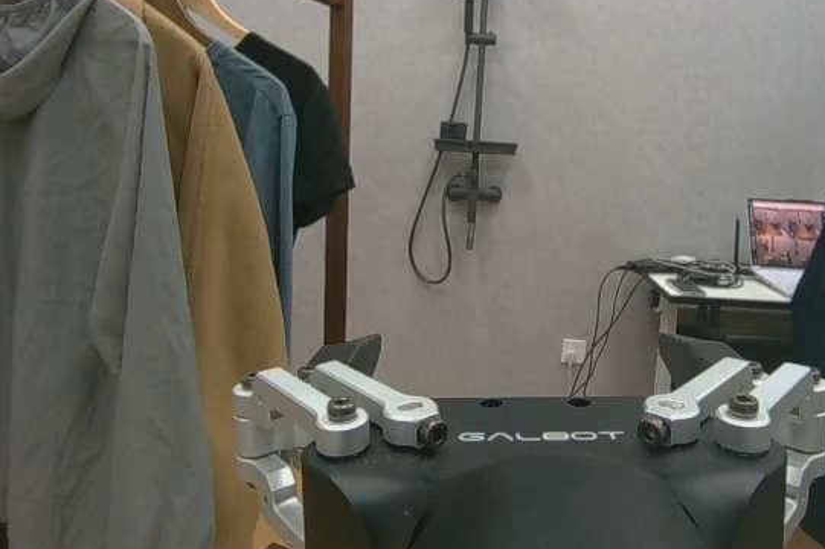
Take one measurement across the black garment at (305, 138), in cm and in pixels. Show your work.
Physical span ≈ 25.8 cm
Edges: (274, 45), (329, 210)
Apparent span = √((329 - 274)² + (210 - 45)²) = 174 px
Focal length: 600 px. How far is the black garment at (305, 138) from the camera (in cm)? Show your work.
Depth = focal length × physical span / apparent span = 600 × 25.8 / 174 = 89.0 cm
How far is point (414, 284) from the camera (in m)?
2.18
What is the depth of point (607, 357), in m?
2.15
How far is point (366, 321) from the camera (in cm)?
219.3
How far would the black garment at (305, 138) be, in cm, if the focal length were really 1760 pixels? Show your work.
Depth = focal length × physical span / apparent span = 1760 × 25.8 / 174 = 261.0 cm
